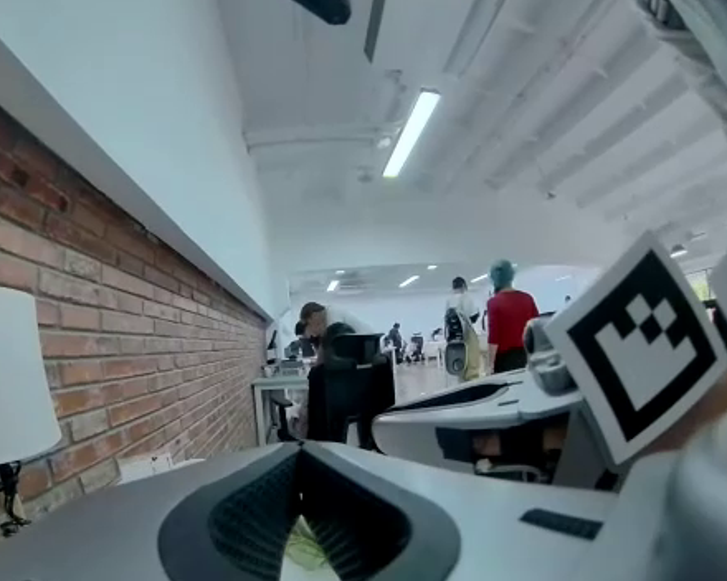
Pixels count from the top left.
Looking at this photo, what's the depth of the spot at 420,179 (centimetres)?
372.6 centimetres
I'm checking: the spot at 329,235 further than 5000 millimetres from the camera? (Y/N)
N
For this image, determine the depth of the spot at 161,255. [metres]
0.665 metres
